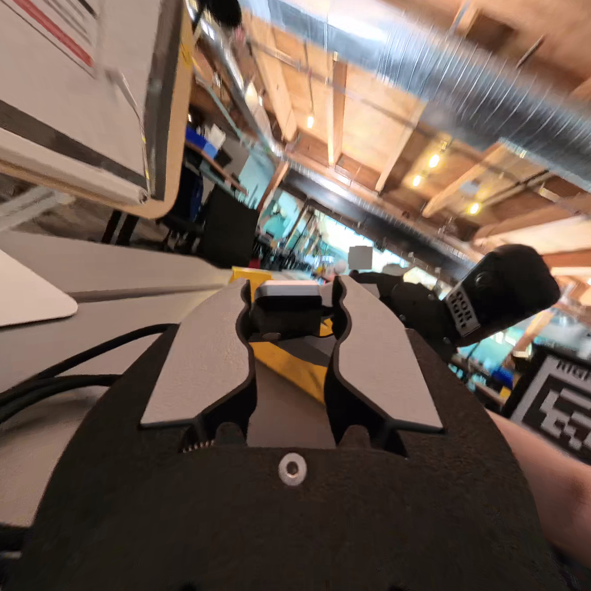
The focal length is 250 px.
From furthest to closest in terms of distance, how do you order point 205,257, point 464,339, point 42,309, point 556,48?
point 556,48 > point 205,257 > point 42,309 > point 464,339

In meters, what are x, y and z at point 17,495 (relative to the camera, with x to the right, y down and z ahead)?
(-0.135, 0.097, 0.120)

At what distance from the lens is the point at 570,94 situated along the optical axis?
70.12 inches

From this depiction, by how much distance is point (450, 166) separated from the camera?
168.27 inches

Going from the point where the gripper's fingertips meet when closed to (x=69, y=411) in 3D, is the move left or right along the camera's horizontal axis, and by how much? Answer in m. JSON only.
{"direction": "left", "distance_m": 0.151}

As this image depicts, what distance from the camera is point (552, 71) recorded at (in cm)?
226.9

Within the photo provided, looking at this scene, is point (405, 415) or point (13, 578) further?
point (405, 415)

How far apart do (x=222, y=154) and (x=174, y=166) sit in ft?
9.063

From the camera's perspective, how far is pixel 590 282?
4.859 m

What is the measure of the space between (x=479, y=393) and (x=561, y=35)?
3.214m

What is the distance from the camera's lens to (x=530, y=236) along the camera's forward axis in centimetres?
468.8

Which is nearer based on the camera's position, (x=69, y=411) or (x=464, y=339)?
(x=69, y=411)

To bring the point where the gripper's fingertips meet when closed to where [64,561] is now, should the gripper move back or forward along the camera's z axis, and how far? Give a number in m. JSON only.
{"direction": "back", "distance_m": 0.104}

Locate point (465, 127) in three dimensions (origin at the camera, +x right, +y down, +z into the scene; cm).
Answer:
(151.7, -149.8, 221.2)

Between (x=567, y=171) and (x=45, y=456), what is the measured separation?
329.5 centimetres

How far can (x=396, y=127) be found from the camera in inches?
162.25

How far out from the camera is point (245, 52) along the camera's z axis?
404.3cm

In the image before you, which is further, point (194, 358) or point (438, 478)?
point (194, 358)

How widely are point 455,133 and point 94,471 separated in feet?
10.382

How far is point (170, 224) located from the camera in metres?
2.608

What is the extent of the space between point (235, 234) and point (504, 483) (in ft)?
5.209

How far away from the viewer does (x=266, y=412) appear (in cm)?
28.2

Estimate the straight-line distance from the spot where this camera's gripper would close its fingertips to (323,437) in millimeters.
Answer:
239

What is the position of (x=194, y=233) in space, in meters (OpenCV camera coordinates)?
(-1.116, -0.684, 2.736)

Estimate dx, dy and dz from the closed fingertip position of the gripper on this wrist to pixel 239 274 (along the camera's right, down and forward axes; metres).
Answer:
(-0.088, -0.025, 0.257)

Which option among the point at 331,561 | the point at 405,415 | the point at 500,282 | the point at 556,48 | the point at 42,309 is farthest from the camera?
the point at 556,48

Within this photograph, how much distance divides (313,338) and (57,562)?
0.501 feet
